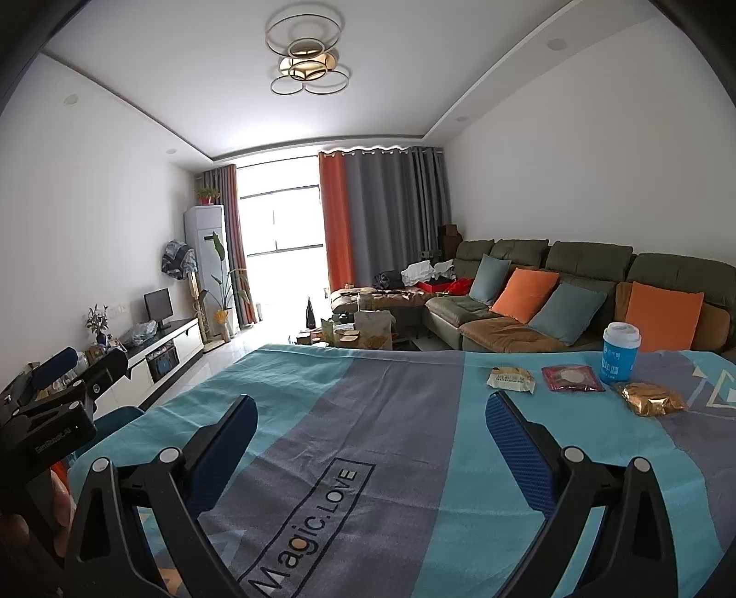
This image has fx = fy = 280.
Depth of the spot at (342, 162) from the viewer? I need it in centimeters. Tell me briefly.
From the viewpoint of this photo, the spot at (342, 162) is 347.5cm away.

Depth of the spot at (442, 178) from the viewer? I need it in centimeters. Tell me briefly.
From the viewpoint of this photo, the spot at (442, 178) is 366.5cm away.

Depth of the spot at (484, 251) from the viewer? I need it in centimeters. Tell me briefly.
From the viewpoint of this photo, the spot at (484, 251) is 263.0cm away.

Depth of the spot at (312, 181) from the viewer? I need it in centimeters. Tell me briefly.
From the viewpoint of this photo, the spot at (312, 181) is 364.0cm away.

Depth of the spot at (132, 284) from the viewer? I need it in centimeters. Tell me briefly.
From the viewpoint of this photo, the spot at (132, 284) is 196.2cm away.

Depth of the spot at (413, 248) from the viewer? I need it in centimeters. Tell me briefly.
From the viewpoint of this photo, the spot at (413, 248) is 389.2cm away.

